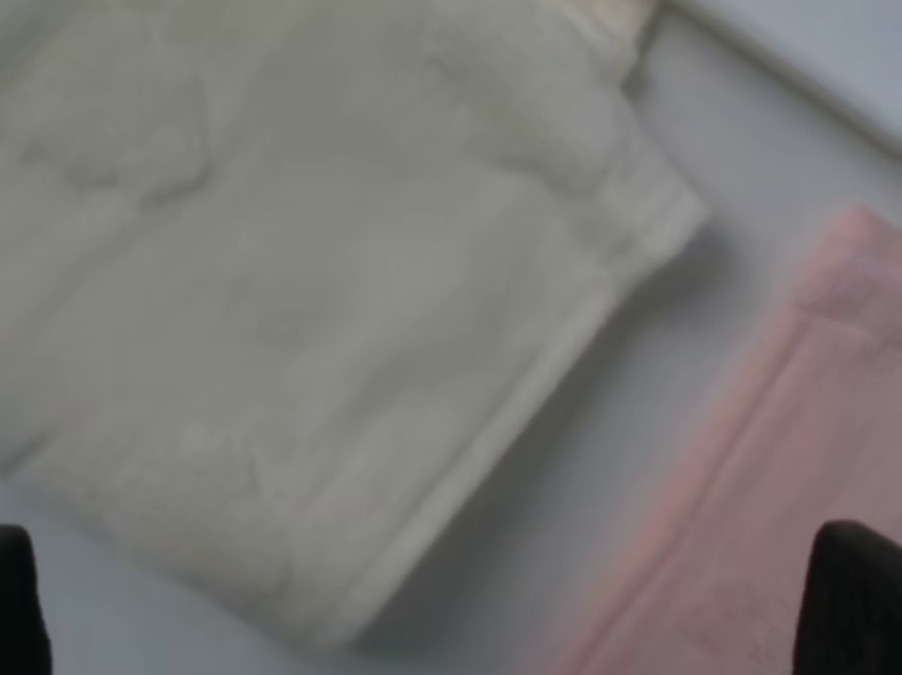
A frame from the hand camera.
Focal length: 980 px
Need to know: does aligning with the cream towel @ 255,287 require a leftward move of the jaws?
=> yes
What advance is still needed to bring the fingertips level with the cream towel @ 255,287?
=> 0.063 m
